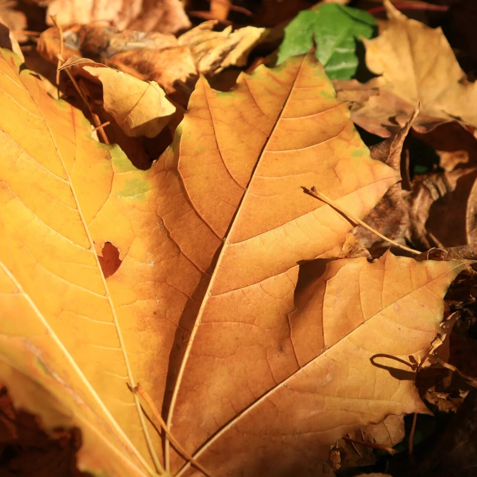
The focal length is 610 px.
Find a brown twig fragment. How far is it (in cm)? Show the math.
Pixel: (353, 218)
Opposite edges: (305, 187), (417, 254)
Span in pixels = sqrt((417 - 305)^2 + (254 - 187)^2) = 131 px
Physical span ≈ 3.5 cm
Distance = focal length * physical span / span in pixels = 610 * 3.5 / 131 = 16.3 cm
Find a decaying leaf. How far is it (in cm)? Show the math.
Pixel: (125, 53)
Opposite edges: (40, 35), (196, 68)
Span in pixels = sqrt((196 - 40)^2 + (68 - 35)^2) = 159 px
Physical span ≈ 5.6 cm
Distance = focal length * physical span / span in pixels = 610 * 5.6 / 159 = 21.5 cm
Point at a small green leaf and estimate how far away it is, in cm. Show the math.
Pixel: (328, 37)
Opposite edges: (282, 42), (374, 32)
Span in pixels = sqrt((374 - 282)^2 + (42 - 32)^2) = 93 px
Physical span ≈ 3.7 cm
Distance = focal length * physical span / span in pixels = 610 * 3.7 / 93 = 24.3 cm
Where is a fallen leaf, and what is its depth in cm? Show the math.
Pixel: (308, 363)
Opposite edges: (183, 441), (462, 267)
Span in pixels = sqrt((462 - 183)^2 + (441 - 267)^2) = 329 px
Physical span ≈ 8.1 cm
Distance = focal length * physical span / span in pixels = 610 * 8.1 / 329 = 15.0 cm
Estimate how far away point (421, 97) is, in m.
0.228
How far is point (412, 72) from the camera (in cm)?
23.2
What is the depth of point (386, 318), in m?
0.152
